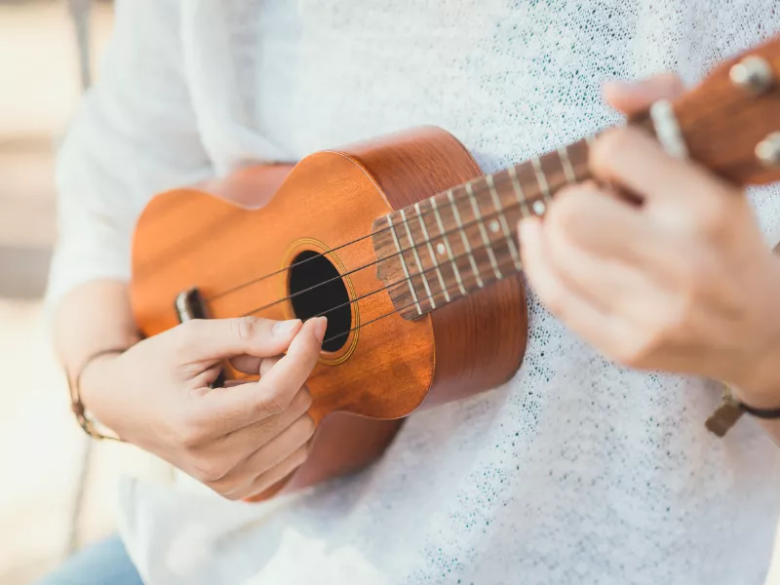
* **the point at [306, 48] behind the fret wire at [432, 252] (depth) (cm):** 14.1
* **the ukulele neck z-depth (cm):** 41.3
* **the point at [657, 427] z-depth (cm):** 45.4
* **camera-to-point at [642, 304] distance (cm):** 35.6
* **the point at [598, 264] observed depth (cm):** 35.8
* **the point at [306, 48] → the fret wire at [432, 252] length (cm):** 19.3
